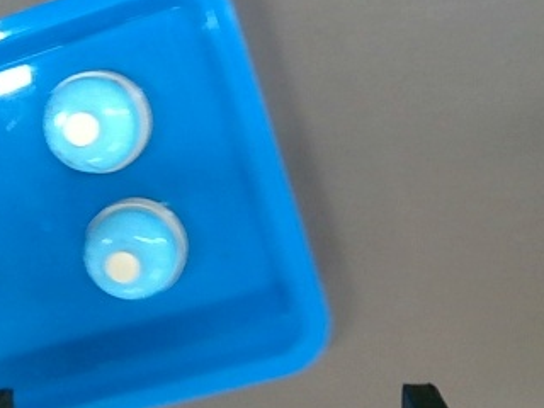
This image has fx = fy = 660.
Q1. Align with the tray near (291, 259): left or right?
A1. Going by the photo, right.

